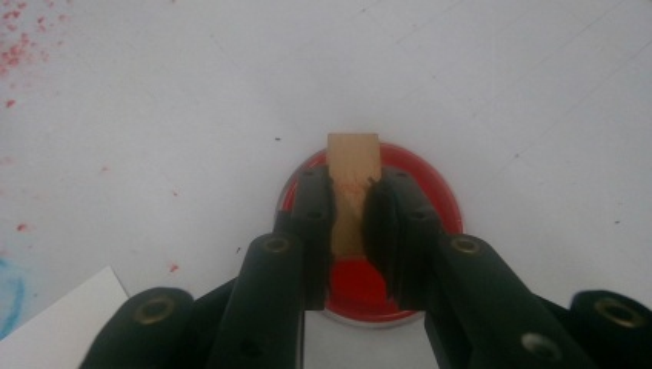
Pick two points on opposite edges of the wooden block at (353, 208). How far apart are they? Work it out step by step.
Physical size: about 3.6 cm
Opposite edges: (353, 134), (353, 254)
Size in pixels = 254 - 134 = 120 px
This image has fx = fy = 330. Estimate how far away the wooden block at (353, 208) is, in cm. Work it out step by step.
Distance from the camera = focal length * physical size / size in pixels = 330 * 3.6 / 120 = 9.9 cm
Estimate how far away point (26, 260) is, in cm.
14.3
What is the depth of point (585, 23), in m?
0.20
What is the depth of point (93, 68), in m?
0.18
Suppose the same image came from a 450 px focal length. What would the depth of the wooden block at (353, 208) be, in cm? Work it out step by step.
Distance from the camera = focal length * physical size / size in pixels = 450 * 3.6 / 120 = 13.5 cm
